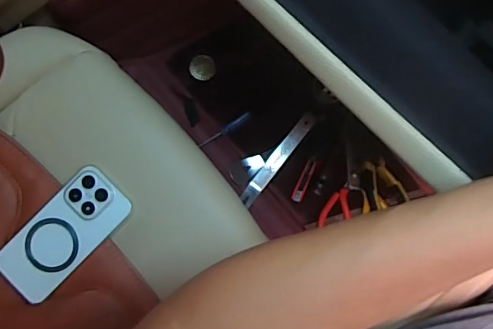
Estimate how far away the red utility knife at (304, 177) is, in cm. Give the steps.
Edges: (315, 157), (294, 202)
Actual span parallel to the image plane ≈ 7.5 cm
Span in the image = √((315 − 294)² + (202 − 157)²) = 50 px
Focal length ≈ 470 px
Distance from the camera = focal length × actual span / span in the image = 470 × 7.5 / 50 = 70.5 cm
